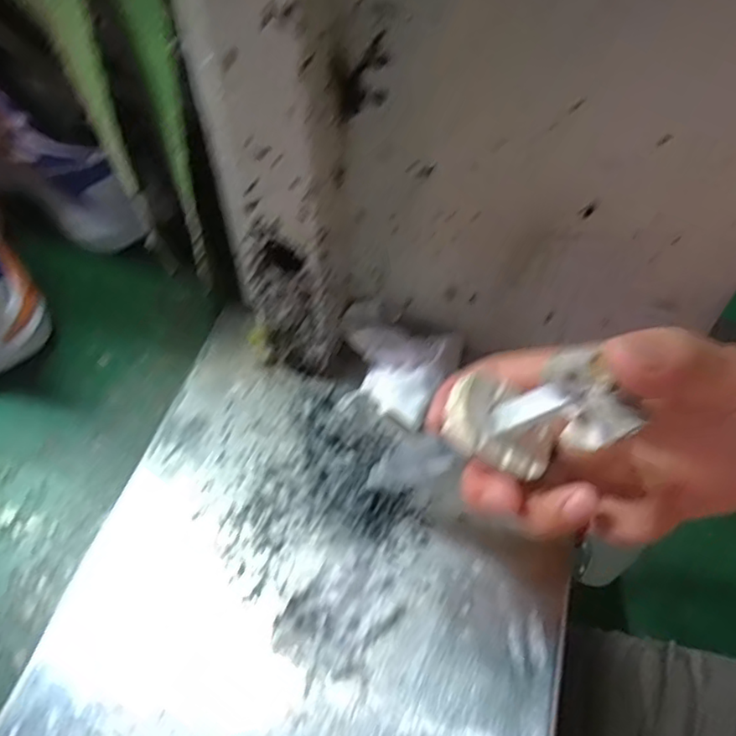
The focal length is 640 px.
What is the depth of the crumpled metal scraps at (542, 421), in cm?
23.3
